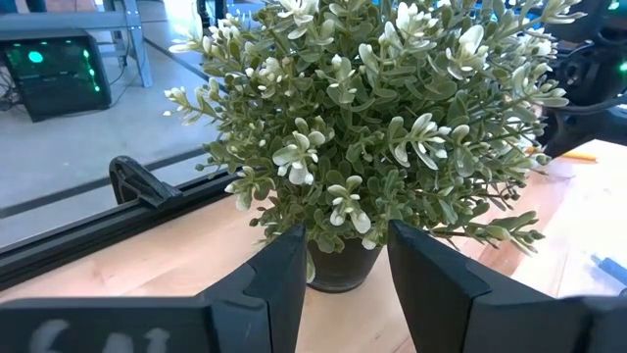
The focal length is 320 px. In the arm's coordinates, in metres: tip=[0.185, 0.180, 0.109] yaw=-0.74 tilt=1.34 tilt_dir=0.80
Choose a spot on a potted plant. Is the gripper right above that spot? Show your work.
Potted plant: pixel (375, 119)
Spot straight below the gripper: (346, 234)
Offset right in the image ≈ 0.012 m
Offset up in the image ≈ 0.045 m
Image right, in the arm's axes = (cos(yaw), sin(yaw)) = (cos(-0.74), sin(-0.74)) = (0.738, -0.674)
Image up, in the arm's axes = (-sin(yaw), cos(yaw)) = (0.674, 0.738)
Move = offset right · image right + offset up · image up = 0.012 · (0.738, -0.674) + 0.045 · (0.674, 0.738) = (0.039, 0.025) m
New position = tip + move = (0.185, 0.180) + (0.039, 0.025) = (0.224, 0.205) m
Length of the move = √(0.039² + 0.025²) = 0.046 m
Lined up (within 0.02 m)? 0.046 ≥ 0.02, so no
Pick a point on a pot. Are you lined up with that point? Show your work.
Pot: pixel (343, 268)
Spot straight below the gripper: (346, 234)
Offset right in the image ≈ 0.019 m
Offset up in the image ≈ 0.070 m (as if seen from straight overhead; perspective puts the point's pixel below the landing spot)
Image right, in the arm's axes = (cos(yaw), sin(yaw)) = (cos(-0.74), sin(-0.74)) = (0.738, -0.674)
Image up, in the arm's axes = (-sin(yaw), cos(yaw)) = (0.674, 0.738)
Move = offset right · image right + offset up · image up = 0.019 · (0.738, -0.674) + 0.070 · (0.674, 0.738) = (0.061, 0.039) m
New position = tip + move = (0.185, 0.180) + (0.061, 0.039) = (0.246, 0.219) m
Length of the move = √(0.061² + 0.039²) = 0.072 m
Lined up (within 0.02 m)? 0.072 ≥ 0.02, so no
